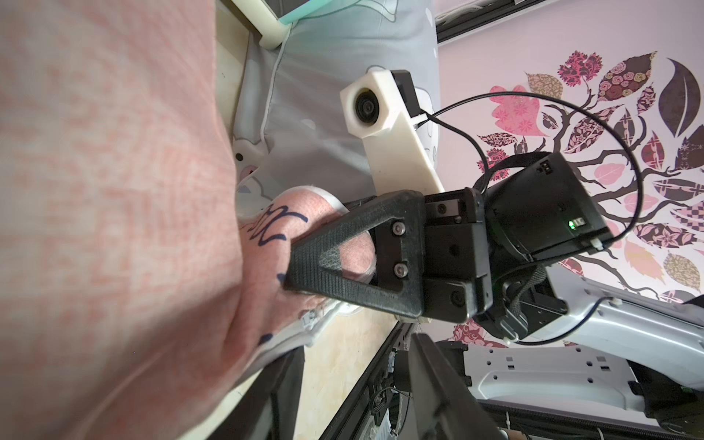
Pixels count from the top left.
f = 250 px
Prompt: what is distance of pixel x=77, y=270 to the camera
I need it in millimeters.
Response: 41

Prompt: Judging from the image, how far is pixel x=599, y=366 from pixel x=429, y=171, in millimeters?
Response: 362

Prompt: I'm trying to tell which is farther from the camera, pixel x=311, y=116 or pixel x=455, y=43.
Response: pixel x=455, y=43

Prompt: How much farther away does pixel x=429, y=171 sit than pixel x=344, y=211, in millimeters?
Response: 32

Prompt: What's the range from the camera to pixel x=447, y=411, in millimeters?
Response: 61

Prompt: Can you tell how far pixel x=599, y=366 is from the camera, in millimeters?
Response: 307

